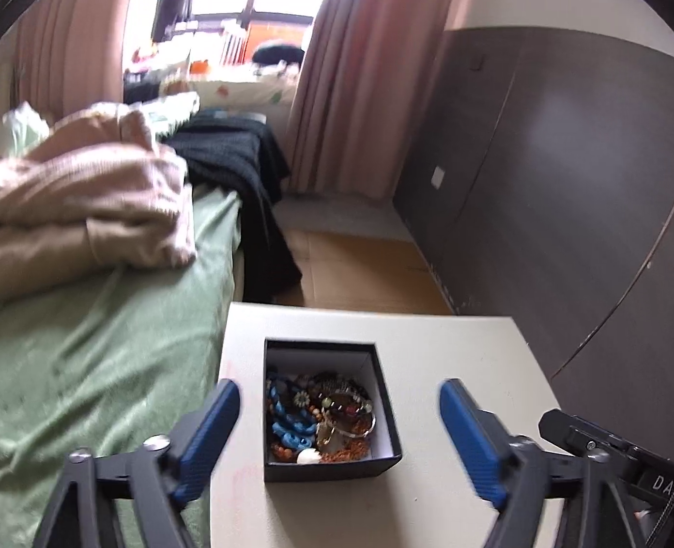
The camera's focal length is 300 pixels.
Locate a black jewelry box and estimate the distance from the camera (centimeters). (331,471), 18.6 cm
Is point (102,338) in excess of 11 cm from the lens? yep
Relative to the camera, is point (257,233) nearer than point (115,365)? nope
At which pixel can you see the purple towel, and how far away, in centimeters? There isn't a purple towel in this view.
Locate the white table with one point. (433,342)
